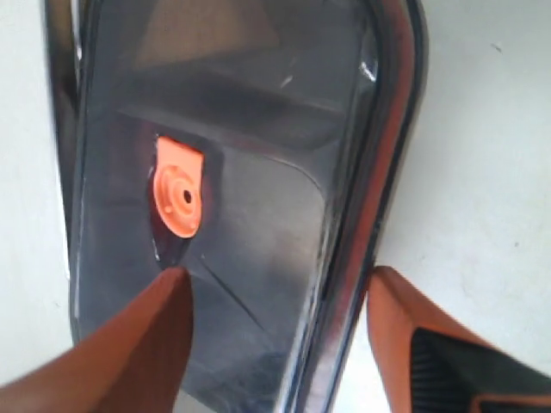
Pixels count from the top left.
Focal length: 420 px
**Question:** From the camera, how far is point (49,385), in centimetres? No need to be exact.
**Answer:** Approximately 6 centimetres

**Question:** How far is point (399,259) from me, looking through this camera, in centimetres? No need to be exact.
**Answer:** Approximately 20 centimetres

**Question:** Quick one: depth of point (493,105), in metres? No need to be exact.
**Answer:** Approximately 0.17 metres

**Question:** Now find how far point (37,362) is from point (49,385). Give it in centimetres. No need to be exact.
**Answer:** Approximately 46 centimetres

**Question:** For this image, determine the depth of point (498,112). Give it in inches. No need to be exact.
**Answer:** Approximately 6 inches

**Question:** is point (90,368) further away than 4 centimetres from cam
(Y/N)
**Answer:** Y

